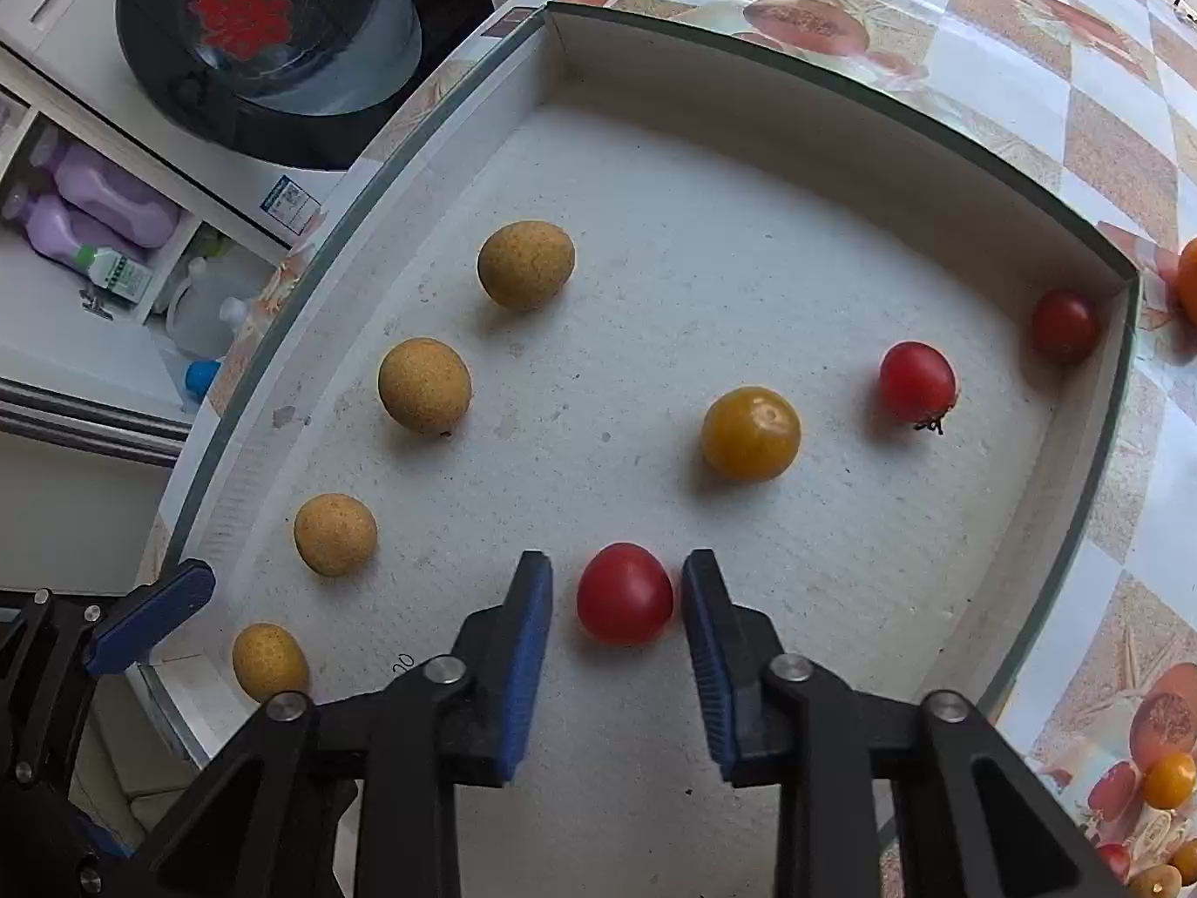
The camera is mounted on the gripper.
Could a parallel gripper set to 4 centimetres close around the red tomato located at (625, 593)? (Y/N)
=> Y.
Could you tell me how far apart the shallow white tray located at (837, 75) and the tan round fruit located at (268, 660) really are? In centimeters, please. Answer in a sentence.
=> Between the shallow white tray located at (837, 75) and the tan round fruit located at (268, 660), the distance is 23.8 centimetres.
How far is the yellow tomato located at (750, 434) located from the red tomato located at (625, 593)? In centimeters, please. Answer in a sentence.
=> Taking depth into account, the yellow tomato located at (750, 434) and the red tomato located at (625, 593) are 4.4 centimetres apart.
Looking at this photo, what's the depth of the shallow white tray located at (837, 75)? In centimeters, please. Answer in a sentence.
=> The camera is separated from the shallow white tray located at (837, 75) by 11.5 centimetres.
